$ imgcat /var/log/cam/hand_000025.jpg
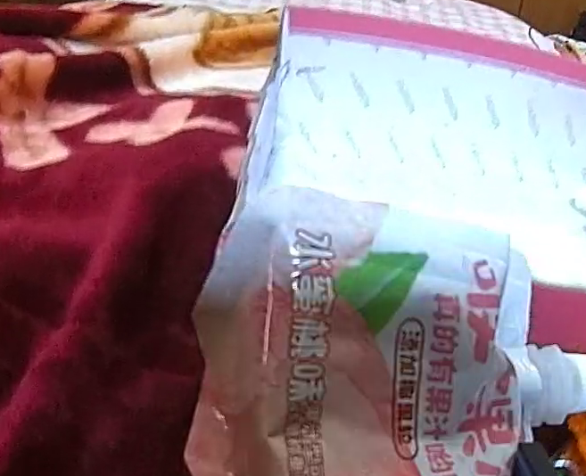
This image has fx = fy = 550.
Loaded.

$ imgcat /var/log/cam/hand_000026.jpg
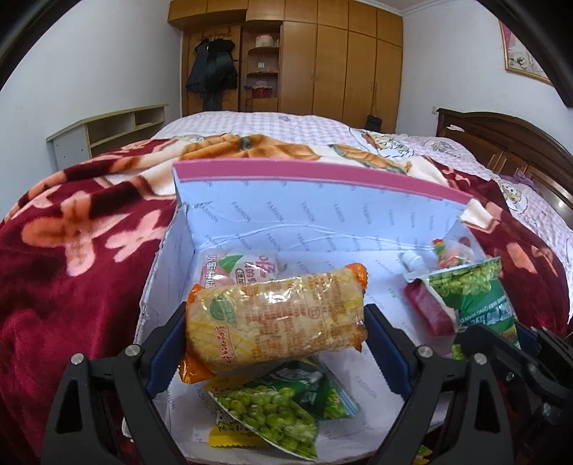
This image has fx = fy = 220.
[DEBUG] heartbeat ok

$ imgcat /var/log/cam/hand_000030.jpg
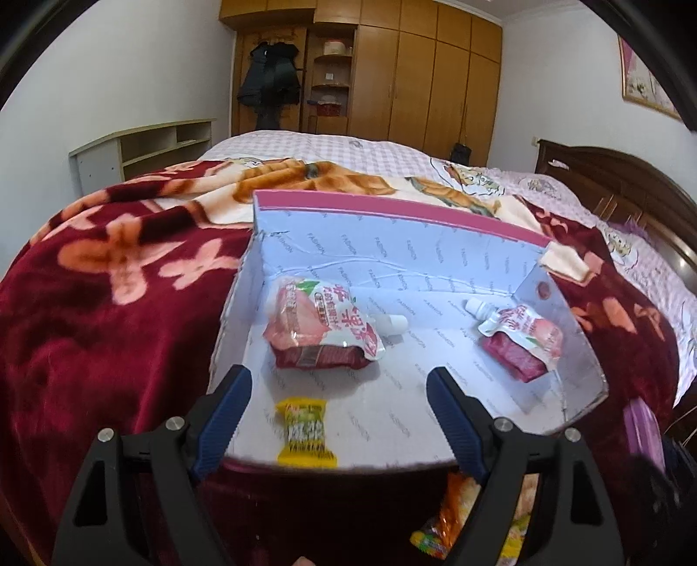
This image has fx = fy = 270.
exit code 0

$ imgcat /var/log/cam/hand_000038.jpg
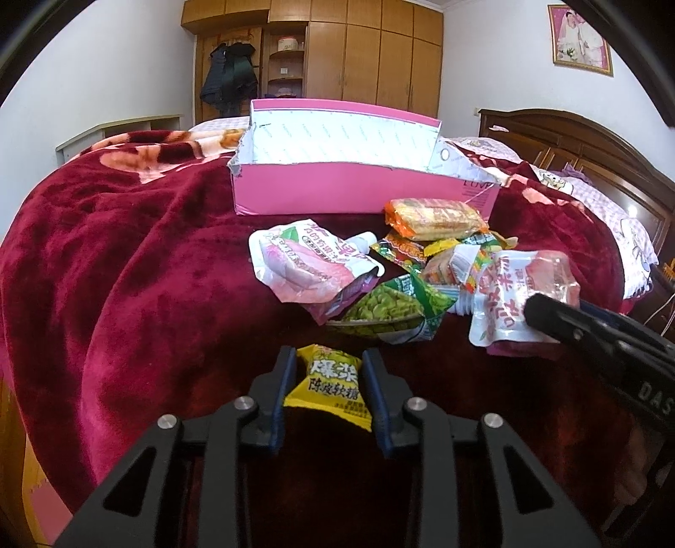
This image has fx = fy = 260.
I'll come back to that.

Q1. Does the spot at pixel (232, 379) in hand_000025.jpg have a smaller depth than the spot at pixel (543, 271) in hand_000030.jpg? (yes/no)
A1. Yes

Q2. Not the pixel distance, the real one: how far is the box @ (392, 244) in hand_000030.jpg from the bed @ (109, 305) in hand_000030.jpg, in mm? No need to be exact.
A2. 274 mm

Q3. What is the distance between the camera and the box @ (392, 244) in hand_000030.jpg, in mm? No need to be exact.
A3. 213 mm

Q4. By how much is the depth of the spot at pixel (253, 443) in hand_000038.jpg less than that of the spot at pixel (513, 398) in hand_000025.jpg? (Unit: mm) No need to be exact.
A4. 31 mm

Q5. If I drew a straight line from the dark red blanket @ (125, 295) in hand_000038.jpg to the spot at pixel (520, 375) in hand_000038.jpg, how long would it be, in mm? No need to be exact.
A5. 259 mm

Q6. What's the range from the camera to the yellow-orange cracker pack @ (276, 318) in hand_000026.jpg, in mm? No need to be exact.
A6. 94 mm

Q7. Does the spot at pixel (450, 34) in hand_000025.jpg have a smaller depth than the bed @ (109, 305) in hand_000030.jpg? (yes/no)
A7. No

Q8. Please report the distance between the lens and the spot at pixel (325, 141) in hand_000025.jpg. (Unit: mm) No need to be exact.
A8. 325 mm

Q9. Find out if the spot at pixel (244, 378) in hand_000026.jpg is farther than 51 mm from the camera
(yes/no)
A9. Yes

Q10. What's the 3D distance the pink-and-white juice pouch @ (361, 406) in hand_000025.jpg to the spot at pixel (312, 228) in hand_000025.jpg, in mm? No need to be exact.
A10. 32 mm

